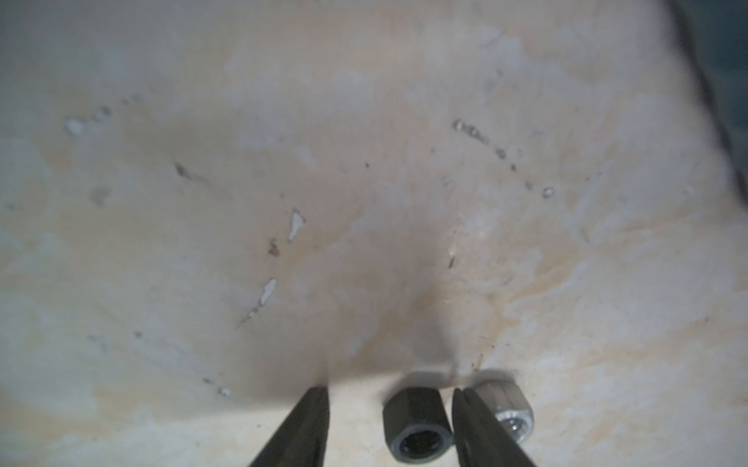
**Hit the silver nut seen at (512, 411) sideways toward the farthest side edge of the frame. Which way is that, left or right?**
Left.

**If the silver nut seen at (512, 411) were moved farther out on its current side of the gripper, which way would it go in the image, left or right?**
Right.

